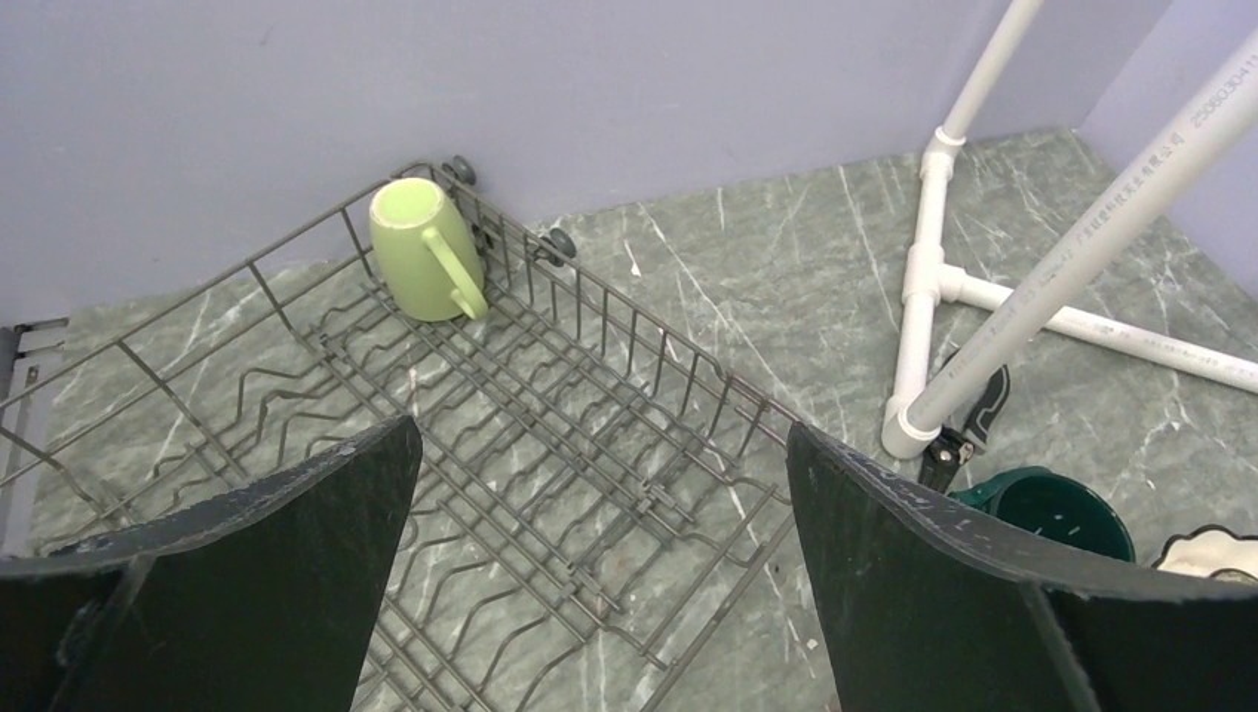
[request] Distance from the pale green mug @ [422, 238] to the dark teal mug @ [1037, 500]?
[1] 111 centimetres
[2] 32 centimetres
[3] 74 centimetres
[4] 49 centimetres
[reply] [4] 49 centimetres
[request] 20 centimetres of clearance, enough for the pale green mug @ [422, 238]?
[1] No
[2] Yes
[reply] [2] Yes
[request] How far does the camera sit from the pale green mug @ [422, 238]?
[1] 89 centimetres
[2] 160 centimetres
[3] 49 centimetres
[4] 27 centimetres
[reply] [3] 49 centimetres
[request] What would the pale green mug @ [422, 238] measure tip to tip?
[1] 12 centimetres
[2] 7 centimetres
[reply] [1] 12 centimetres
